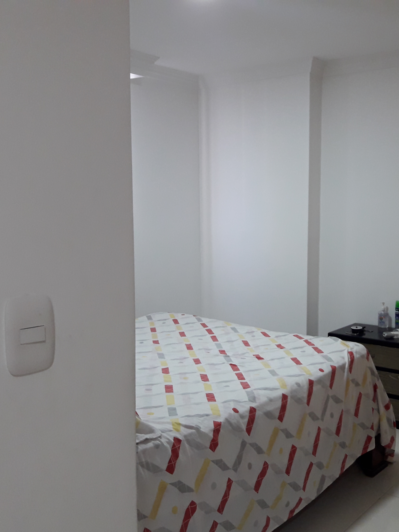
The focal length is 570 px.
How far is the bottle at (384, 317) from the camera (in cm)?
389.4
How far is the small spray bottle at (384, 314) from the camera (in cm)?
389.4
